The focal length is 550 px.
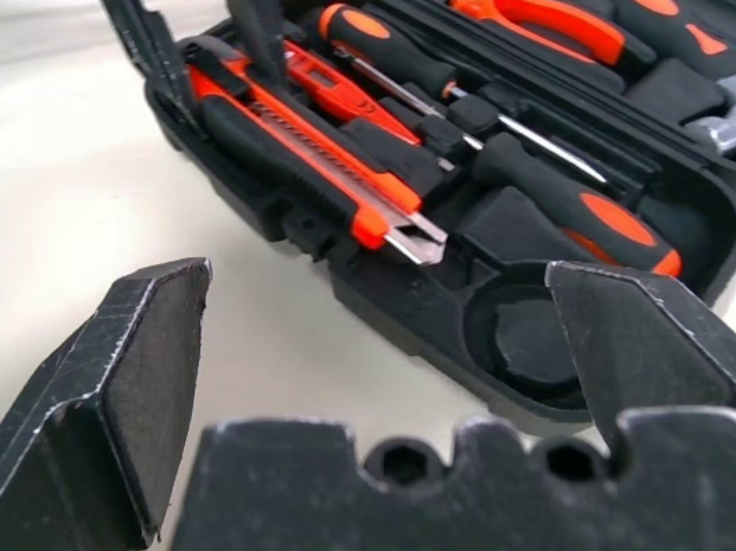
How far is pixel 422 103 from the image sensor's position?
0.833ft

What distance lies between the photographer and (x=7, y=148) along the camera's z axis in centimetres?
25.1

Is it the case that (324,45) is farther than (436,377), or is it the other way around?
(324,45)

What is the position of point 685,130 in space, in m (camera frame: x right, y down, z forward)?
(0.138, -0.063, 0.242)

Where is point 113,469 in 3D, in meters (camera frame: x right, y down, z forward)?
(-0.029, 0.022, 0.062)

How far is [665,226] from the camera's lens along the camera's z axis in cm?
23.0

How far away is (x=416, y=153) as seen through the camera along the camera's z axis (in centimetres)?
23.5

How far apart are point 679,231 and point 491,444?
0.694 ft

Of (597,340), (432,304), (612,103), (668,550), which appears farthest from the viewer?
(612,103)

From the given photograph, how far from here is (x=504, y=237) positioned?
21.4 centimetres

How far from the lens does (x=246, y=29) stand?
238 mm

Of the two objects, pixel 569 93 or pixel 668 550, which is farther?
pixel 569 93

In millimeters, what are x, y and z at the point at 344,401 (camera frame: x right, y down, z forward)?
(-8, 44, 193)

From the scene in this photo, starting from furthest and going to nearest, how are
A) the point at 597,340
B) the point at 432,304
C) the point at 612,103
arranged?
the point at 612,103 > the point at 432,304 > the point at 597,340

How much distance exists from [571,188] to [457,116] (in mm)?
61

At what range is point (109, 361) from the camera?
0.061 meters

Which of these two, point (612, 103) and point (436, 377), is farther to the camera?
point (612, 103)

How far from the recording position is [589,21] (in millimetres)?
284

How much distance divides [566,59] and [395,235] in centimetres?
14.3

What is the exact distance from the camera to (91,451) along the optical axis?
60mm

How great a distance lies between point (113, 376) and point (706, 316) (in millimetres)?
72

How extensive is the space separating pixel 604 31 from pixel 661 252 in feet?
0.455

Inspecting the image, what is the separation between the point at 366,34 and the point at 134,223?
0.147m
